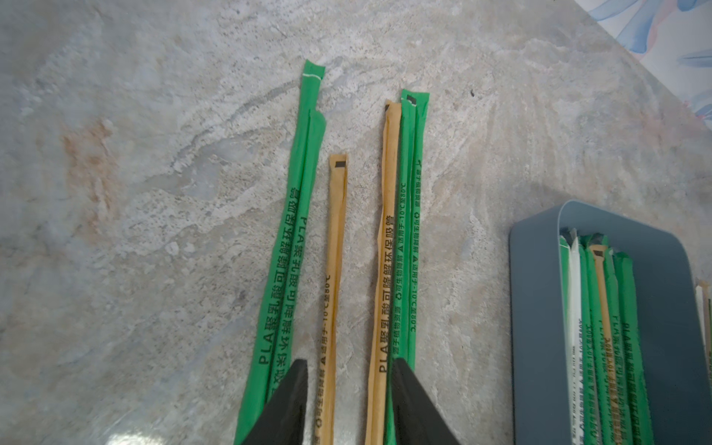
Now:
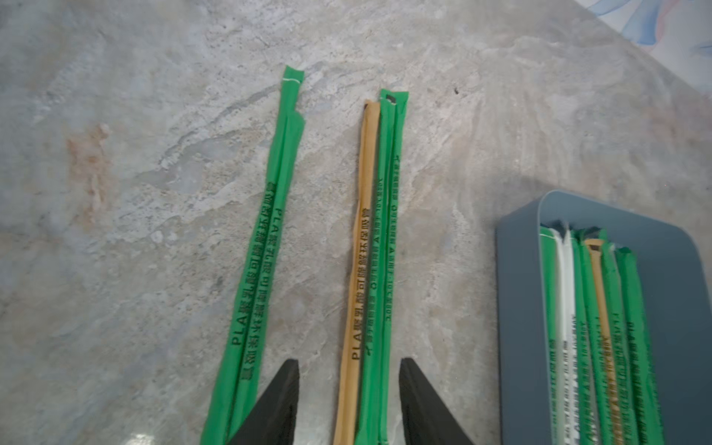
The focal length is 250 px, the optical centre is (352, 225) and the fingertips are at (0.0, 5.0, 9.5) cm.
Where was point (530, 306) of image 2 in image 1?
[550, 315]
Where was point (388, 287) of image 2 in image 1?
[412, 297]
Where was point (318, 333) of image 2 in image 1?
[345, 346]
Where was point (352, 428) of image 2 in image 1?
[381, 441]
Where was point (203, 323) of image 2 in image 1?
[226, 341]
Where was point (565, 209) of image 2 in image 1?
[575, 217]
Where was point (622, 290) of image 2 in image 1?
[618, 293]
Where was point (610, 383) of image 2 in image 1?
[611, 382]
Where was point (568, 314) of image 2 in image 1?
[576, 318]
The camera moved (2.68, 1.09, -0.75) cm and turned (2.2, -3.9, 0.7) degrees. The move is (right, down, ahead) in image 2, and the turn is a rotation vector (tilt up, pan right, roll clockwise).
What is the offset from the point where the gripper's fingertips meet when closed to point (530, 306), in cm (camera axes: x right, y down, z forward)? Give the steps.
In image 1: (550, 315)
Lens distortion: small
With the camera's turn undone = (550, 315) rotated by (-2.2, 3.9, -0.7) degrees = (584, 329)
Shift in x = 584 - 530 = 54 px
Pixels from centre = 584 - 352 = 232 px
Depth = (focal length * move right - pixels from centre * move ahead) / shift = (250 * 2.68 - 232 * (-0.75)) / 54 = (670 - (-174)) / 54 = 844 / 54 = 15.6 cm
Right of the camera ≈ 11.2 cm
Down from the camera ≈ 4.8 cm
From the fingertips = (right, down, depth) - fingertips = (11.2, 4.8, 15.6) - (0.0, 5.0, 9.5) = (11.2, -0.2, 6.1) cm
Between the fingers? no
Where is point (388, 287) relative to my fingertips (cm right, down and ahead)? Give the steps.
In image 1: (412, 297)
Lens distortion: small
With the camera's turn undone = (412, 297) rotated by (-2.2, 3.9, -0.7) degrees = (432, 308)
Shift in x = 432 - 388 = 44 px
Pixels from centre = 432 - 352 = 80 px
Depth = (focal length * move right - pixels from centre * move ahead) / shift = (250 * 2.68 - 80 * (-0.75)) / 44 = (670 - (-60)) / 44 = 730 / 44 = 16.6 cm
Right of the camera ≈ 2.4 cm
Down from the camera ≈ 3.9 cm
From the fingertips = (right, down, depth) - fingertips = (2.4, 3.9, 16.6) - (0.0, 5.0, 9.5) = (2.4, -1.1, 7.1) cm
Between the fingers? no
